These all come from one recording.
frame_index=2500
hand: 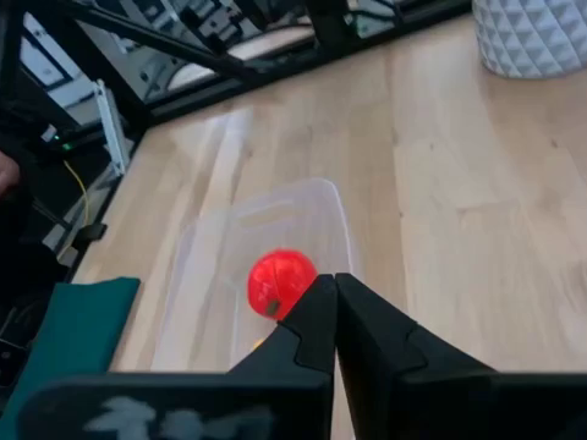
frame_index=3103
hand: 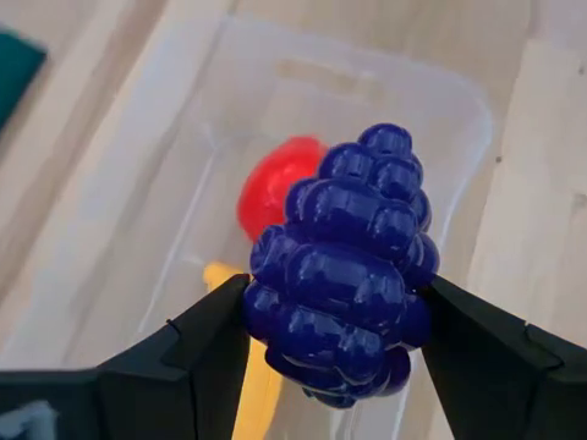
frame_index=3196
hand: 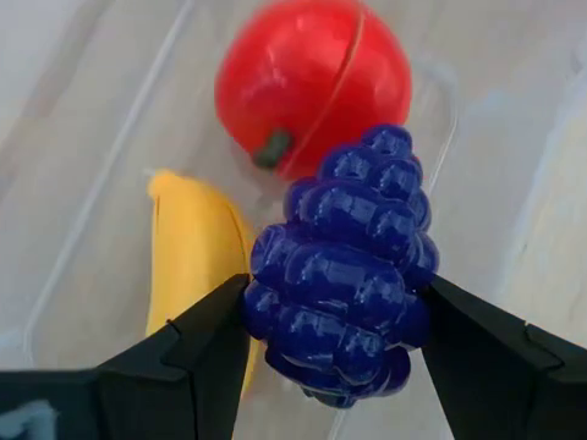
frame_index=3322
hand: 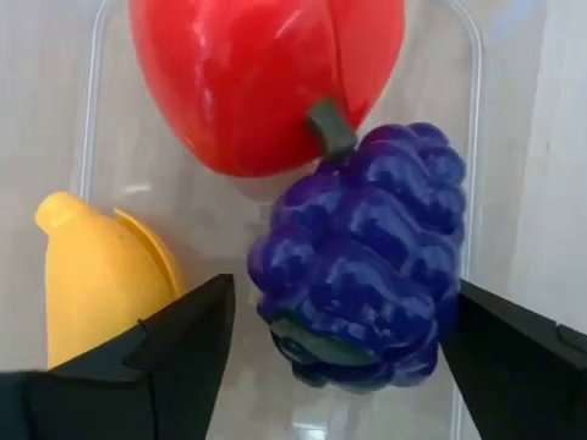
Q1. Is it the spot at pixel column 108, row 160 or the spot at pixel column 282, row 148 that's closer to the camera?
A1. spot at pixel column 282, row 148

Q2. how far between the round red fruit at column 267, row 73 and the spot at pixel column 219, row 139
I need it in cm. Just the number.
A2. 1.7

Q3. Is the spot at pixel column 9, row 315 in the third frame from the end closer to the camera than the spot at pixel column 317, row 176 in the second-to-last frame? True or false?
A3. false

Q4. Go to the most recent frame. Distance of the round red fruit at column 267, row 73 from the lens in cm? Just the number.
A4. 7.7

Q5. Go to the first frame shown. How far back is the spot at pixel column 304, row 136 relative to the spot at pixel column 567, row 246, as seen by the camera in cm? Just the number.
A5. 21.4

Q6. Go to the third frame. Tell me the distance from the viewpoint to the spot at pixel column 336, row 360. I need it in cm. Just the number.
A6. 8.1

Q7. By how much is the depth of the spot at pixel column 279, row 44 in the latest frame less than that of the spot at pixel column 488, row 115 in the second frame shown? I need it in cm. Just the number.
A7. 16.9

